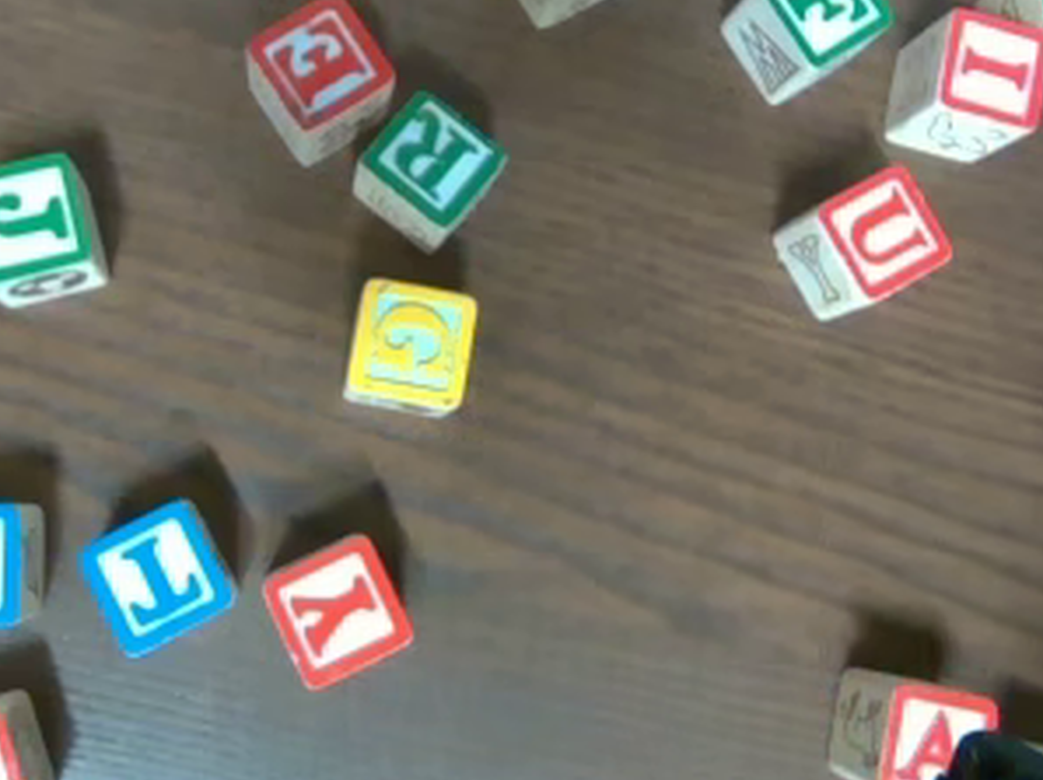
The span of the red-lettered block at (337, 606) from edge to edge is 3.0 cm.
